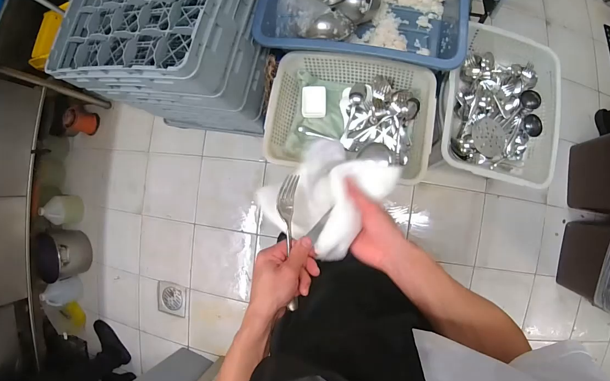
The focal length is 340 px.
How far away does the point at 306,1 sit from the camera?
0.784 m

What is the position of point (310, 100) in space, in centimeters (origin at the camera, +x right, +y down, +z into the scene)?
(1.2, -23.8, 87.9)

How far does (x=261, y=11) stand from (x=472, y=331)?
80.9 centimetres

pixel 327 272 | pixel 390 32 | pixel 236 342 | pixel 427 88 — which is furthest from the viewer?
pixel 390 32

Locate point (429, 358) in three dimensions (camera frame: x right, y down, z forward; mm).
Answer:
(119, 160, 282)

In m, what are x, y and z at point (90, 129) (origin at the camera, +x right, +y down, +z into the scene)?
(-1.201, -0.369, 1.619)

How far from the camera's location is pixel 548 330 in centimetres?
118.2

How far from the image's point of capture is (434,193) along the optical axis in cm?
130.3

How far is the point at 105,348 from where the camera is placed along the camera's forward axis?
1576 mm

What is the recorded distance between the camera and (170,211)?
153.8 centimetres

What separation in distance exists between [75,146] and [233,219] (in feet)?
3.765

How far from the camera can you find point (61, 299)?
4.712ft

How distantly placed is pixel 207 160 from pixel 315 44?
34.21 inches

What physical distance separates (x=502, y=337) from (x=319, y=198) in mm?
330

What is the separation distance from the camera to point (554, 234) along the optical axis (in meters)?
1.184

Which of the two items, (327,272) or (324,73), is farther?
(324,73)

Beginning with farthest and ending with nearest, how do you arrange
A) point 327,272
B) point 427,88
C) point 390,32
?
point 390,32 > point 427,88 > point 327,272

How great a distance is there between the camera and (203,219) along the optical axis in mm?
1489

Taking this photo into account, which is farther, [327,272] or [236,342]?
[327,272]

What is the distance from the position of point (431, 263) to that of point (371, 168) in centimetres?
16.0

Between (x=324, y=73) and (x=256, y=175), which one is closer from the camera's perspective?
(x=324, y=73)

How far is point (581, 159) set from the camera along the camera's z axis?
1080 mm

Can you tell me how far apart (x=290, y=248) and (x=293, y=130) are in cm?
49.7
